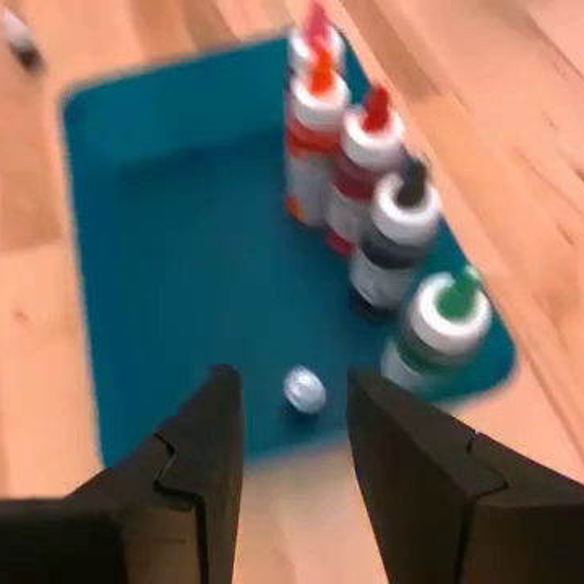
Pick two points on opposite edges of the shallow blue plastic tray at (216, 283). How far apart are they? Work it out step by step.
Actual span ≈ 24.9 cm
Edge pixels: (207, 55), (254, 455)
Apparent span = √((254 − 207)² + (455 − 55)²) = 403 px
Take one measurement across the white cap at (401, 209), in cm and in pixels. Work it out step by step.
Actual span ≈ 2.8 cm
Edge pixels: (374, 204), (438, 217)
Apparent span = √((438 − 374)² + (217 − 204)²) = 65 px
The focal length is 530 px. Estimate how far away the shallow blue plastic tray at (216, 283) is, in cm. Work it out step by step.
Depth = focal length × actual span ÷ apparent span = 530 × 24.9 ÷ 403 = 32.7 cm
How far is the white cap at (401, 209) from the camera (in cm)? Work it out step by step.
Depth = focal length × actual span ÷ apparent span = 530 × 2.8 ÷ 65 = 22.8 cm
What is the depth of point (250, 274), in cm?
33.7
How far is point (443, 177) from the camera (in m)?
0.356
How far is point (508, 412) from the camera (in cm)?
28.2
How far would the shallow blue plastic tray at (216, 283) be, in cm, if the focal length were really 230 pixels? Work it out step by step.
Depth = focal length × actual span ÷ apparent span = 230 × 24.9 ÷ 403 = 14.2 cm
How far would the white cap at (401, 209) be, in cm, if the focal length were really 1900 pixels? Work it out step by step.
Depth = focal length × actual span ÷ apparent span = 1900 × 2.8 ÷ 65 = 81.8 cm
